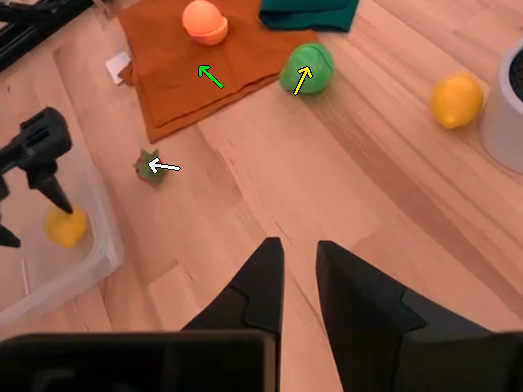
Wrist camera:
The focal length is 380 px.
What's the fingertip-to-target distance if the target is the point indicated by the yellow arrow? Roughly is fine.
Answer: about 0.31 m
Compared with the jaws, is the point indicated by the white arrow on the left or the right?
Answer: left
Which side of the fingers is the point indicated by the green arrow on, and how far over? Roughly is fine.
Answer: left 0.08 m
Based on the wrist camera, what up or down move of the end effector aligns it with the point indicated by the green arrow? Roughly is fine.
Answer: up 0.04 m
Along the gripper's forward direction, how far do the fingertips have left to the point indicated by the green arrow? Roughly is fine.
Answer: about 0.41 m
